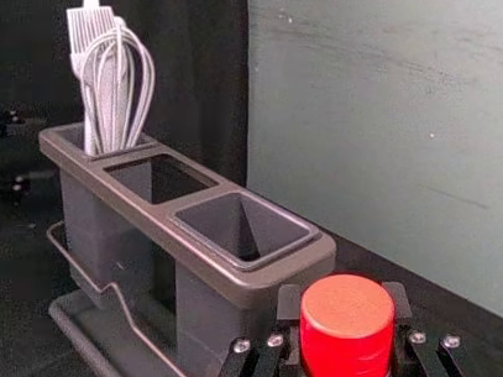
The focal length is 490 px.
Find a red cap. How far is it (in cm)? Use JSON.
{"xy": [346, 309], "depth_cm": 13.1}
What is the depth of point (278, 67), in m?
0.97
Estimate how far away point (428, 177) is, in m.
0.80
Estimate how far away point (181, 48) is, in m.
0.97
